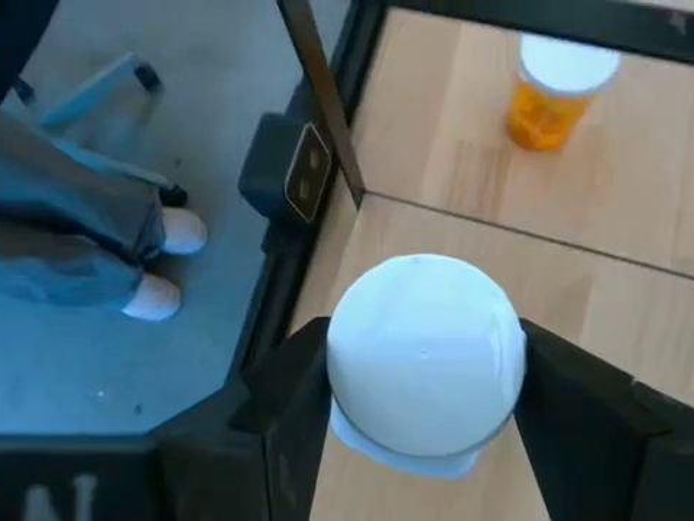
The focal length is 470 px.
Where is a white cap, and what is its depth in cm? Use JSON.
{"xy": [568, 67], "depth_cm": 21.0}
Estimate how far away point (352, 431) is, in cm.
9.0
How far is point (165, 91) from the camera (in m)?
1.27
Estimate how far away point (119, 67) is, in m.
1.26
